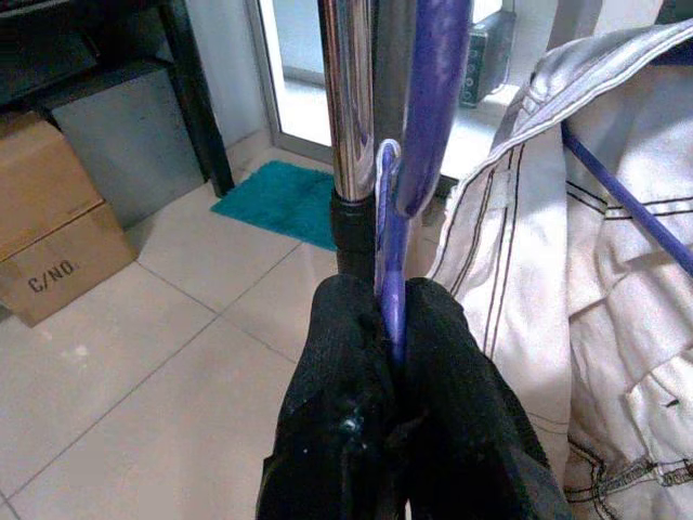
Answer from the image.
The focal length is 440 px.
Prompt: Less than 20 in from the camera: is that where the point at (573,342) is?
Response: Yes.

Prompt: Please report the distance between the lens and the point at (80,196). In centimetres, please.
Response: ~108.9 cm.

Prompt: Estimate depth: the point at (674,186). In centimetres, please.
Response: ~18.2 cm.

